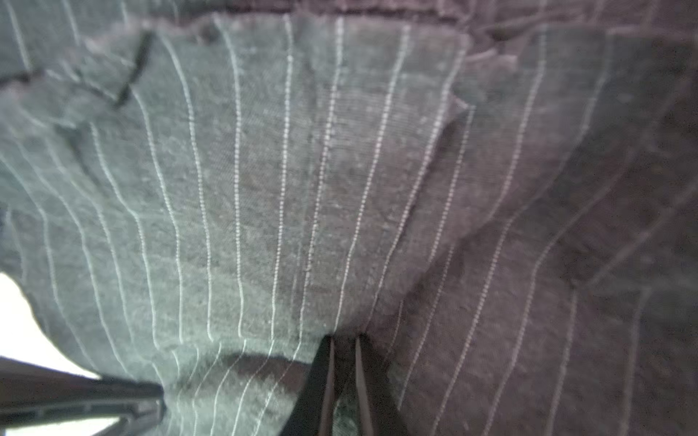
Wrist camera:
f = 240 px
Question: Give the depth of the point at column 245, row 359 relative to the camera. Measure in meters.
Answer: 0.111 m.

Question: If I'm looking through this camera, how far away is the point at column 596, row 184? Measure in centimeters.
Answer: 6.5 cm.

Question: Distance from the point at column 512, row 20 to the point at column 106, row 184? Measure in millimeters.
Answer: 121 mm.

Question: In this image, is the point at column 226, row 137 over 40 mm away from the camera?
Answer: Yep.

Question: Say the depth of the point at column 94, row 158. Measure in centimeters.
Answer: 7.4 cm.

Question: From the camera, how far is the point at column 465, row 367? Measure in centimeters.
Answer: 8.6 cm.

